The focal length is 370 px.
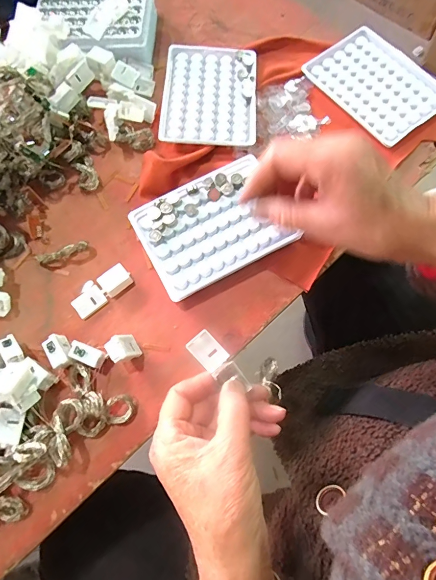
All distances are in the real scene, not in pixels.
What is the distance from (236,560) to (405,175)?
35.3 centimetres

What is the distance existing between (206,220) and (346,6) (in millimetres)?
1247

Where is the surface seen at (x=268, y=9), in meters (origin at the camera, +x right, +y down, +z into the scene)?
(0.060, -0.334, 0.442)

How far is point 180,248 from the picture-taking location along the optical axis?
1.070ft

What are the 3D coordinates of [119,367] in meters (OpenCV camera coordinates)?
(-0.082, 0.064, 0.309)

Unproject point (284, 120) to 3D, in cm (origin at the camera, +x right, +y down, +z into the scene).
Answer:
(6.8, -17.3, 37.9)

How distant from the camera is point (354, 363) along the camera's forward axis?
0.397 m

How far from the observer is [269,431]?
10.53 inches

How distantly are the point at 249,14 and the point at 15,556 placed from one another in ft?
1.914

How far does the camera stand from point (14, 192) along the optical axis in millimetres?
350

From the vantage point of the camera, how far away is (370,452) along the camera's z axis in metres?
0.280

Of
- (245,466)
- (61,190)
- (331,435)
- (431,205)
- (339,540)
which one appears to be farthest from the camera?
(61,190)

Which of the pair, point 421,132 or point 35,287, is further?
point 421,132

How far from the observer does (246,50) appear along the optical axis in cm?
40.8

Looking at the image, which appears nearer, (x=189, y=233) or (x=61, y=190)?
(x=189, y=233)

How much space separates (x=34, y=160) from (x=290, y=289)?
25.6 cm

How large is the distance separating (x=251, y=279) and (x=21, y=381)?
199mm

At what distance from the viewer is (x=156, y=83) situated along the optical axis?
1.339ft

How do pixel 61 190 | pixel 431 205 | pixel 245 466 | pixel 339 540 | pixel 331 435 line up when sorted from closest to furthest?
pixel 339 540 < pixel 245 466 < pixel 431 205 < pixel 331 435 < pixel 61 190

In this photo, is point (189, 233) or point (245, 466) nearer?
point (245, 466)

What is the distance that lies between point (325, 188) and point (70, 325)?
23.3cm

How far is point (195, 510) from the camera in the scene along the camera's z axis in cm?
21.5

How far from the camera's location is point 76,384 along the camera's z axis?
0.302 meters
